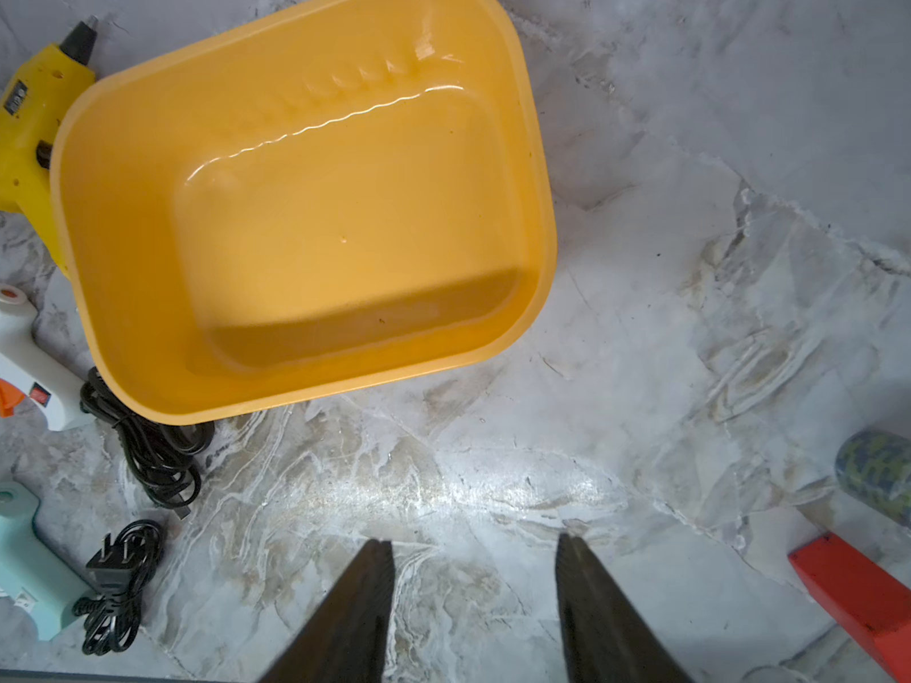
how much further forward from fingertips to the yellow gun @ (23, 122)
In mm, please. 203
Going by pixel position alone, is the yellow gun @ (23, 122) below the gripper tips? no
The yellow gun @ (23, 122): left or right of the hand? left
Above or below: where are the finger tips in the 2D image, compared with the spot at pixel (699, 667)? above
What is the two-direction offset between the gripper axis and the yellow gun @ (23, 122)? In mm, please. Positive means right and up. (-283, 95)
